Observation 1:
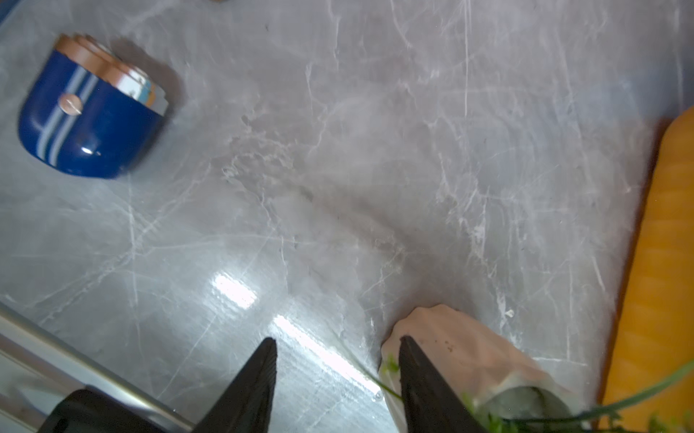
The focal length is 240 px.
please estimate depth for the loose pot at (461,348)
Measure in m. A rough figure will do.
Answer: about 0.13m
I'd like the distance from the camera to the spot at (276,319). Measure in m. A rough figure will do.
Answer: about 0.18m
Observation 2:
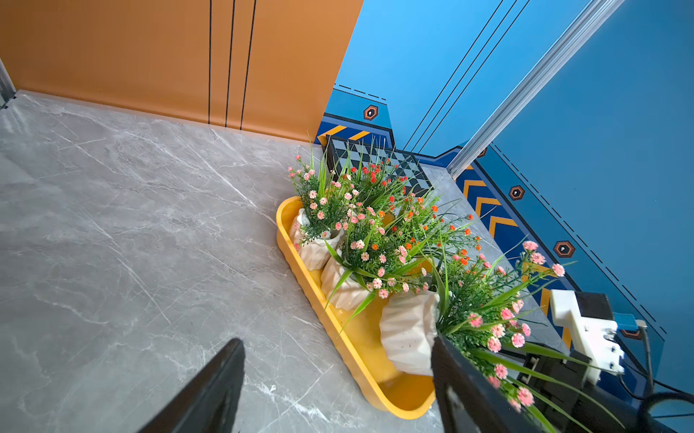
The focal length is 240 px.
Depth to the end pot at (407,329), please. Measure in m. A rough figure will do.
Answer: about 0.31m
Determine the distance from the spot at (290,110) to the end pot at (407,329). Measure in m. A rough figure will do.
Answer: about 0.54m
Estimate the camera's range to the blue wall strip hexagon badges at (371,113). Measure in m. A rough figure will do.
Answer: about 0.70m
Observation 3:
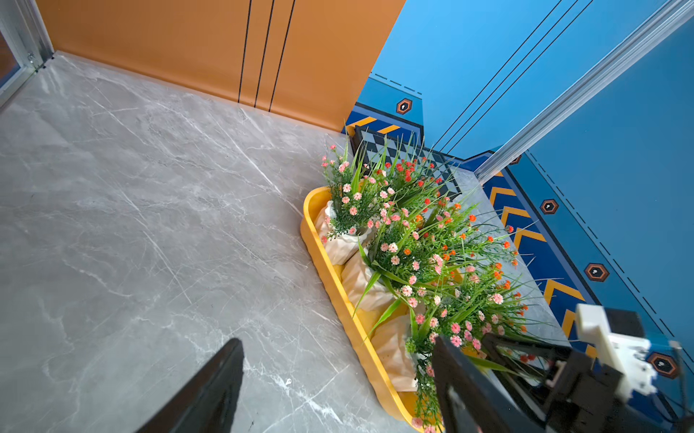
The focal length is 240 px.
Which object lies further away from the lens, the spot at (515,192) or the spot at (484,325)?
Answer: the spot at (515,192)
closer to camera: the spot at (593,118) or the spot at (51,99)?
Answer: the spot at (51,99)
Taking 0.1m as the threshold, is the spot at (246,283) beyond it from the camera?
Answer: yes
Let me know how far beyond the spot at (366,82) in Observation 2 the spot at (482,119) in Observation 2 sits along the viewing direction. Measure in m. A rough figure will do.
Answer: about 0.21m
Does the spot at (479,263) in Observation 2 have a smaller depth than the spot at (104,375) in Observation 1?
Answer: no
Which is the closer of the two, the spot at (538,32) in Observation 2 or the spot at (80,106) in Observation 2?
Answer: the spot at (80,106) in Observation 2
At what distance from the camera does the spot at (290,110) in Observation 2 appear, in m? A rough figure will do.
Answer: about 0.63m
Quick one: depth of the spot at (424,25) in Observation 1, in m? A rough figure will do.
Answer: about 0.19m
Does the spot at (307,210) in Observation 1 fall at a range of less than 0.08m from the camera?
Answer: no
